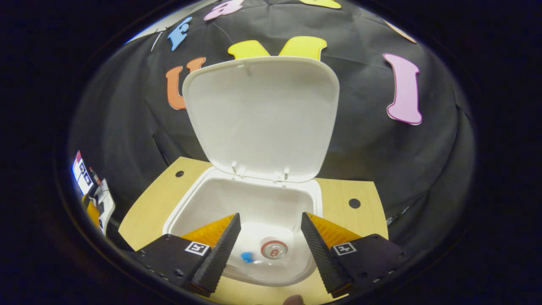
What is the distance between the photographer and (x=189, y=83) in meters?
0.121

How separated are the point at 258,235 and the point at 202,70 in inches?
15.61

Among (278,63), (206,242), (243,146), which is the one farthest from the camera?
(243,146)

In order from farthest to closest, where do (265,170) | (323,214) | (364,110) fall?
(323,214) > (364,110) > (265,170)

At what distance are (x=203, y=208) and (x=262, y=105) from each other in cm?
20.5

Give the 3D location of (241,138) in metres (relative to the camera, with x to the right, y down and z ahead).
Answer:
(-0.041, -0.029, 0.176)

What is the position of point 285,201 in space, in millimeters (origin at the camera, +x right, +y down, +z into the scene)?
(25, 90, 230)

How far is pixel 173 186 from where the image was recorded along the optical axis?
0.524m

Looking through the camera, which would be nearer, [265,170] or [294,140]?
[294,140]

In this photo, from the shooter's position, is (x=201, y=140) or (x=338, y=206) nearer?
(x=201, y=140)

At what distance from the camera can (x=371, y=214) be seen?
37.1cm

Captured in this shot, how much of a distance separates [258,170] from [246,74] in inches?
6.35

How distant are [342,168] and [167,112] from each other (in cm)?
94.0

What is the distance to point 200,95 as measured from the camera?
0.135 meters

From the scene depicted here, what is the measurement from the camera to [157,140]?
69.6cm

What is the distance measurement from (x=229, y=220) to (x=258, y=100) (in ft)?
0.487

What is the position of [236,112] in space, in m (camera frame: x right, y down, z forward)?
(-0.043, -0.061, 0.149)

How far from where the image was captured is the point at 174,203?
0.438m

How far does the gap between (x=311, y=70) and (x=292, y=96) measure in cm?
3.8

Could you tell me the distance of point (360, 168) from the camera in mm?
475

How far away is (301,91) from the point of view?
11.7 centimetres

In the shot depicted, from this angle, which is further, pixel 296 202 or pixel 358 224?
pixel 358 224

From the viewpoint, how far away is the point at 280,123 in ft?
0.493
